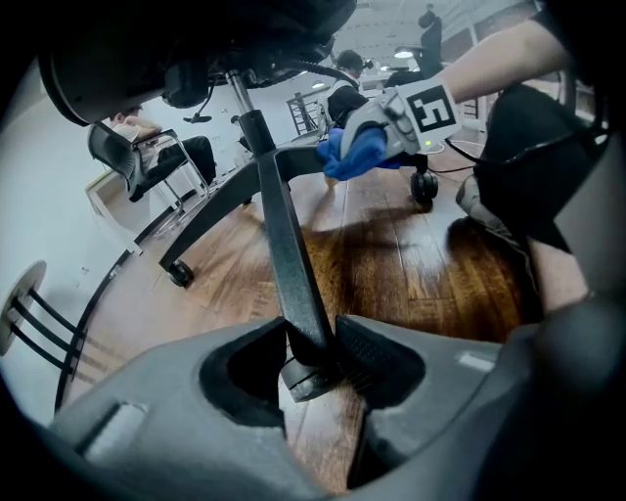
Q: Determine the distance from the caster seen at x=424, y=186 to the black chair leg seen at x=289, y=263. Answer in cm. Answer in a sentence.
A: It comes to 32.0cm.
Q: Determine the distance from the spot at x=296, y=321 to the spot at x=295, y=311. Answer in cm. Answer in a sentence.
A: It comes to 0.6cm.
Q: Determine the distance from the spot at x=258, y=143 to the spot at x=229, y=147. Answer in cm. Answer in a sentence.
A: It comes to 330.4cm.
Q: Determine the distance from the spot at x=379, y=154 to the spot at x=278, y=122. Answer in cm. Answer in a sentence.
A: It comes to 388.8cm.
